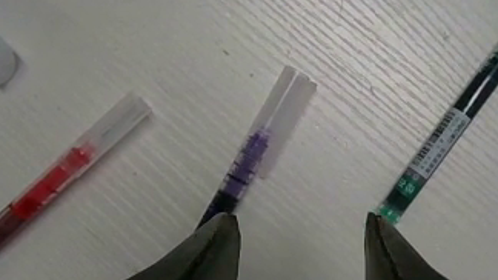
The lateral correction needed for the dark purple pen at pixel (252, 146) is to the left.
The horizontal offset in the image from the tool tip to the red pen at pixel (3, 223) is 12.1 centimetres left.
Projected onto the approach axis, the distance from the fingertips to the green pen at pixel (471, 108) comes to 8.8 centimetres.
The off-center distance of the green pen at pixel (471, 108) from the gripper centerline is 6.4 centimetres right.
